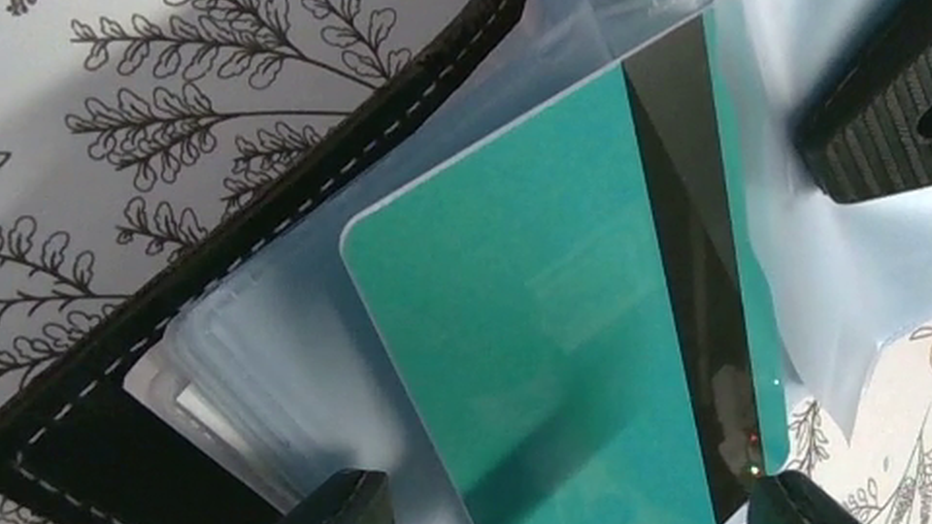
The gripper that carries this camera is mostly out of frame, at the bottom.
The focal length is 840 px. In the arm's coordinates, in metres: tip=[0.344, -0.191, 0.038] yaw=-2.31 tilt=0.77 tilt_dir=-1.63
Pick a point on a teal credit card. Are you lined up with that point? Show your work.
Teal credit card: at (552, 264)
Where the gripper would land, going straight down: (537, 500)
Offset right in the picture ≈ -0.005 m
Offset up in the picture ≈ 0.029 m
Picture right, in the arm's axes = (cos(yaw), sin(yaw)) = (cos(-2.31), sin(-2.31)) = (-0.674, -0.739)
Picture up, in the arm's axes = (-sin(yaw), cos(yaw)) = (0.739, -0.674)
Move = offset right · picture right + offset up · picture up = -0.005 · (-0.674, -0.739) + 0.029 · (0.739, -0.674) = (0.025, -0.016) m
New position = tip + move = (0.344, -0.191) + (0.025, -0.016) = (0.369, -0.207) m
Length of the move = √(0.025² + (-0.016)²) = 0.030 m
Lined up (within 0.02 m)? 0.030 ≥ 0.02, so no
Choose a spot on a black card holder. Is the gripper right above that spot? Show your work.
Black card holder: at (84, 457)
Where the gripper would land, going straight down: (537, 500)
Offset right in the picture ≈ -0.047 m
Offset up in the picture ≈ 0.011 m
Picture right, in the arm's axes = (cos(yaw), sin(yaw)) = (cos(-2.31), sin(-2.31)) = (-0.674, -0.739)
Picture up, in the arm's axes = (-sin(yaw), cos(yaw)) = (0.739, -0.674)
Move = offset right · picture right + offset up · picture up = -0.047 · (-0.674, -0.739) + 0.011 · (0.739, -0.674) = (0.040, 0.027) m
New position = tip + move = (0.344, -0.191) + (0.040, 0.027) = (0.384, -0.164) m
Length of the move = √(0.040² + 0.027²) = 0.048 m
Lined up (within 0.02 m)? 0.048 ≥ 0.02, so no
